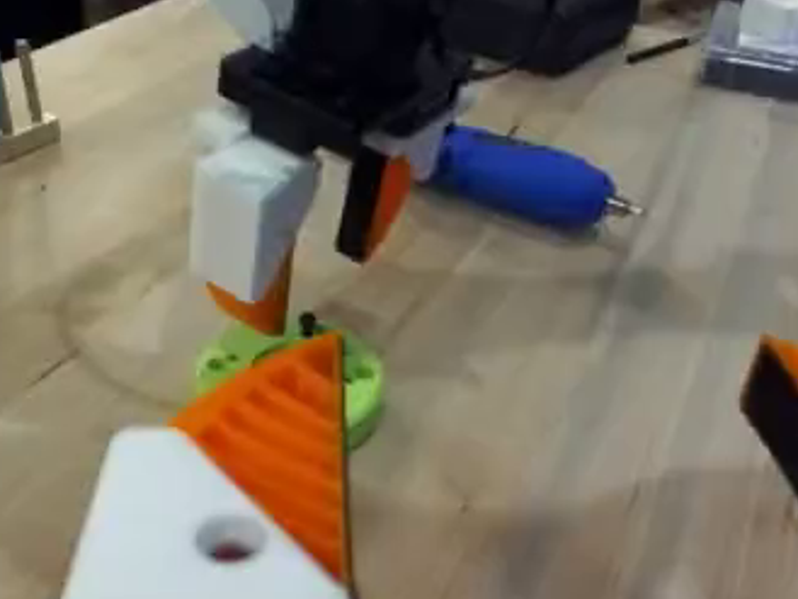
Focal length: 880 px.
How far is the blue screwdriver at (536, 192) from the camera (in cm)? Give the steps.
Physical size ≈ 4.6 cm
Edges: (528, 218), (551, 149)
Size in pixels = √((551 - 528)² + (218 - 149)²) = 73 px
Depth = focal length × physical size / size in pixels = 880 × 4.6 / 73 = 55.5 cm
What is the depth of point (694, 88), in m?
0.792
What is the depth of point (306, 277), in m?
0.513
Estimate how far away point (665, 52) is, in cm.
86.5
